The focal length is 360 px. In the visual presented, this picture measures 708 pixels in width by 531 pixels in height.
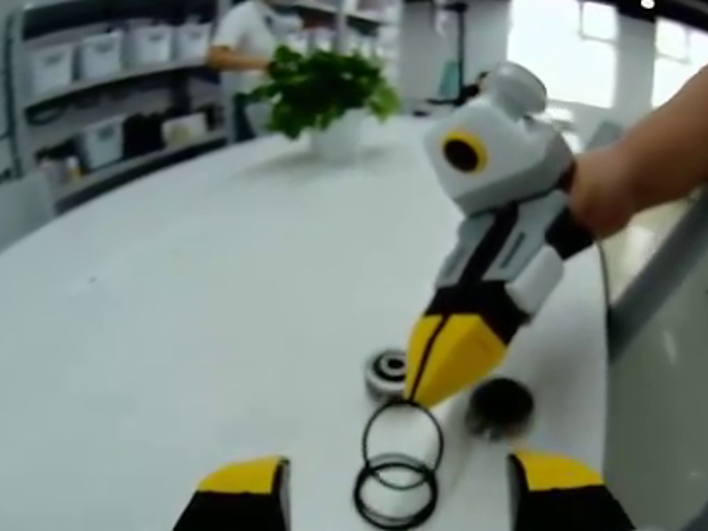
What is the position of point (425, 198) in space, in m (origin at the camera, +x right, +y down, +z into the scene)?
(0.116, -0.111, 0.588)

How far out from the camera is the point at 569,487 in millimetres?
68

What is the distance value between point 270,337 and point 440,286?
0.160 m

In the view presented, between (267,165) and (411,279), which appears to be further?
(267,165)

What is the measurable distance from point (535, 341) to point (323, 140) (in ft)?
2.356

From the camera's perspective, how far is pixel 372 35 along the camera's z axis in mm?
3551

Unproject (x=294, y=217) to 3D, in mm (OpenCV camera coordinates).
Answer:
(-90, -73, 548)

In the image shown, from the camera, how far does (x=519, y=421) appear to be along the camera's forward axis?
18.4 centimetres

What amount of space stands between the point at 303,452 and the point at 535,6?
221.00 inches

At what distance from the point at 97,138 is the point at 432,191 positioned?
6.838ft

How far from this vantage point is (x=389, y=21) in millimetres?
3637

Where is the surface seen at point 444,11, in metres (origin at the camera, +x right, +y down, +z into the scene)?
(0.461, -1.457, 1.670)

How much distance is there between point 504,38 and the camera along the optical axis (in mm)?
4039

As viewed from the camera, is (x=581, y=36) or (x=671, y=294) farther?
(x=581, y=36)

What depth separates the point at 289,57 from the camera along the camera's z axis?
788 millimetres

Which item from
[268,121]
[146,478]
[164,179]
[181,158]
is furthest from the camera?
[181,158]

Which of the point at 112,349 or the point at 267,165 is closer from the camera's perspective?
the point at 112,349

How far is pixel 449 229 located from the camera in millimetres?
469

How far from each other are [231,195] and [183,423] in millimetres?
560

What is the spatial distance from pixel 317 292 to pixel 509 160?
230mm

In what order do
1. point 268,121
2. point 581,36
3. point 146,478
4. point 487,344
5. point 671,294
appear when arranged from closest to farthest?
1. point 487,344
2. point 146,478
3. point 671,294
4. point 268,121
5. point 581,36

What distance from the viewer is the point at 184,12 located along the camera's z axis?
1.984 meters

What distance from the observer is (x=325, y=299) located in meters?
0.343
